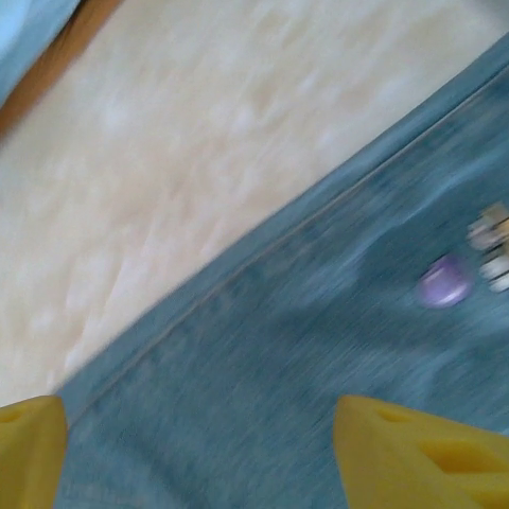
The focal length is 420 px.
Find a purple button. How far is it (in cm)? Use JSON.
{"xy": [443, 281], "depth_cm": 20.9}
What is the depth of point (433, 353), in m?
0.21
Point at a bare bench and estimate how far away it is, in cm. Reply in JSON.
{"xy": [208, 137], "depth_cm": 24.5}
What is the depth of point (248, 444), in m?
0.22
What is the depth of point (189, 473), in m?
0.23
